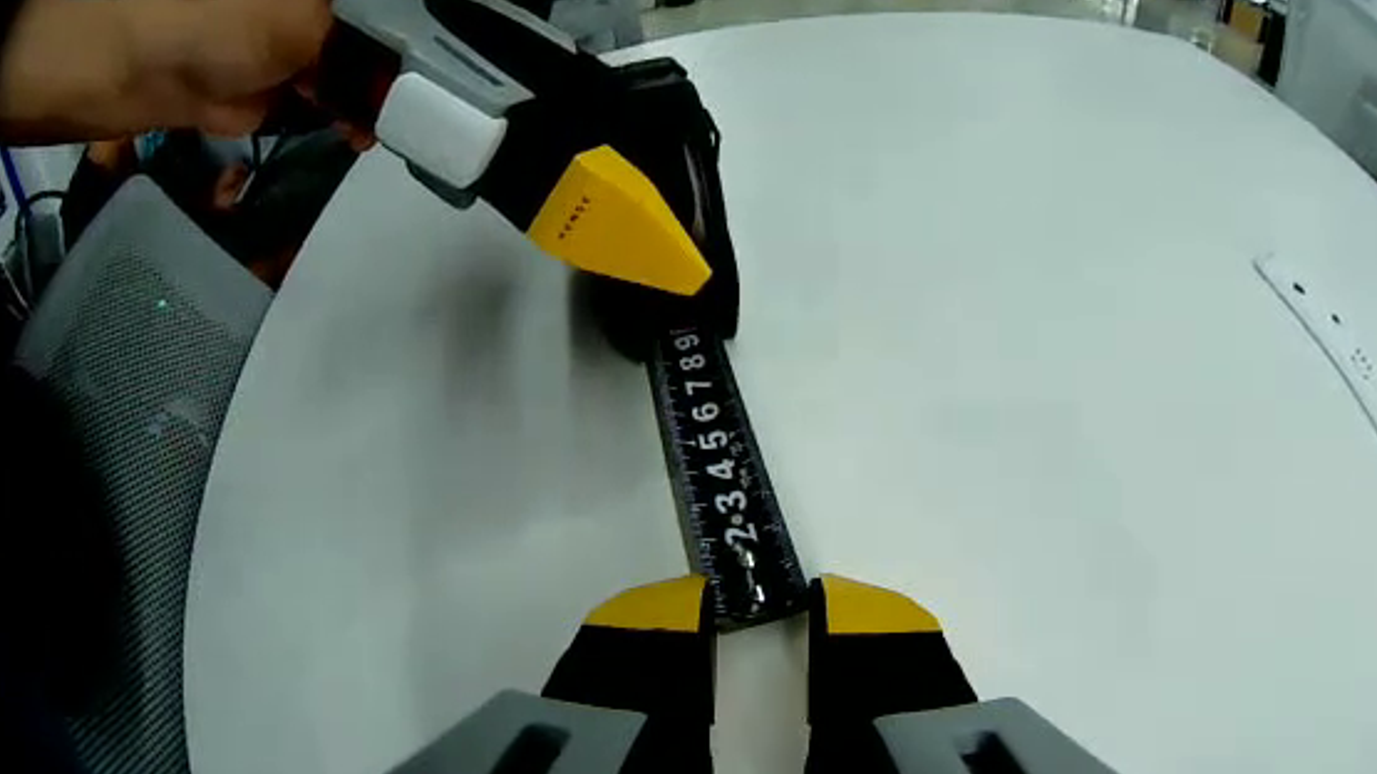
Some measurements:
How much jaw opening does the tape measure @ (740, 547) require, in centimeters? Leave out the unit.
2.4
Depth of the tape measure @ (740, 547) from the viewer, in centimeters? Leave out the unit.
11.4
